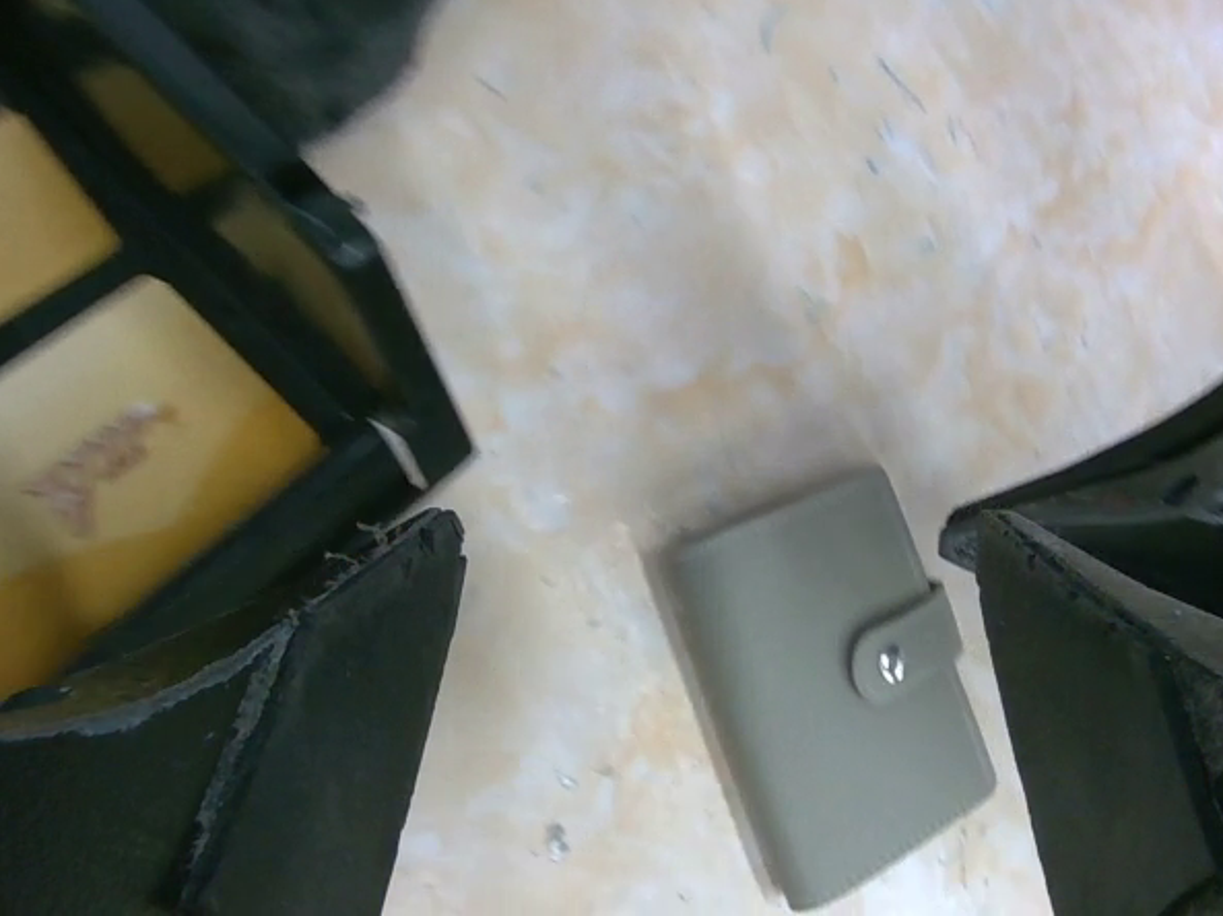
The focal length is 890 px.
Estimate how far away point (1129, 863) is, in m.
0.094
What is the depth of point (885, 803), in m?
0.250
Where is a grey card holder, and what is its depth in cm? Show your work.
Location: (807, 605)
Edge pixels: (765, 512), (905, 853)
Size in pixels = sqrt((905 - 765)^2 + (853 - 512)^2) = 369 px
Actual size: about 10.4 cm
Depth = focal length * actual size / size in pixels = 890 * 10.4 / 369 = 25.1 cm
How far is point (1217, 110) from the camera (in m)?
0.412
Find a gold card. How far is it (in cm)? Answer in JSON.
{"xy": [42, 502], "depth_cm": 19.0}
